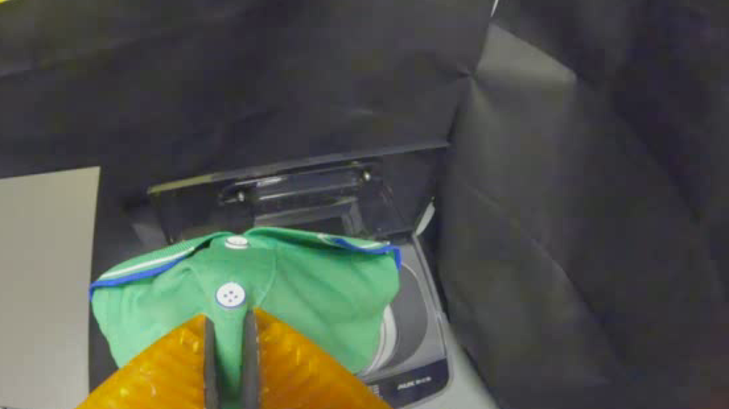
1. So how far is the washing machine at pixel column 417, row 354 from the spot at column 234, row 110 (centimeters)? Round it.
68cm
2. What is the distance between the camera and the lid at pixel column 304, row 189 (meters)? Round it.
0.50m
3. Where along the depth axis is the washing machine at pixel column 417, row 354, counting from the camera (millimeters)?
571mm
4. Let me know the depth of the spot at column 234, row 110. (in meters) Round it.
0.88m
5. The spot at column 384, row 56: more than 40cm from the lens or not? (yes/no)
yes
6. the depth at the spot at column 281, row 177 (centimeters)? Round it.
47cm
